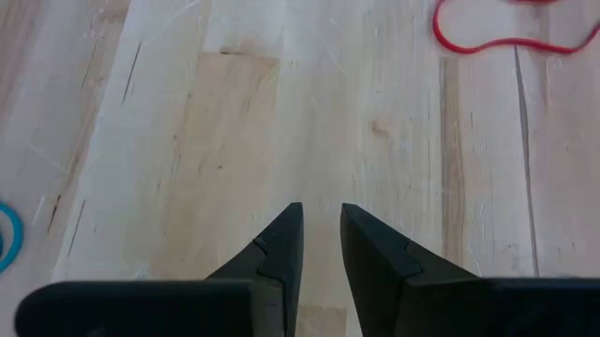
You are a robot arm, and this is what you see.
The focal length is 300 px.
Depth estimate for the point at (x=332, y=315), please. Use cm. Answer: 13.5 centimetres
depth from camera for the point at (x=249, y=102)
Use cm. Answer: 16.0 centimetres
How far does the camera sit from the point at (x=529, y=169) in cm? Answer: 15.4 centimetres
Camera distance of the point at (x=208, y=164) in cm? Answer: 15.1 centimetres
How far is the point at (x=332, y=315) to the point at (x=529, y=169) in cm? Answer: 12.3 centimetres
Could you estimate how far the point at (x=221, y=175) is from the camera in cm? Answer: 15.0 centimetres
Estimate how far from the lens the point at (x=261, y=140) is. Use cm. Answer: 15.5 centimetres
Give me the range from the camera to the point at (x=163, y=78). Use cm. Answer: 16.2 centimetres
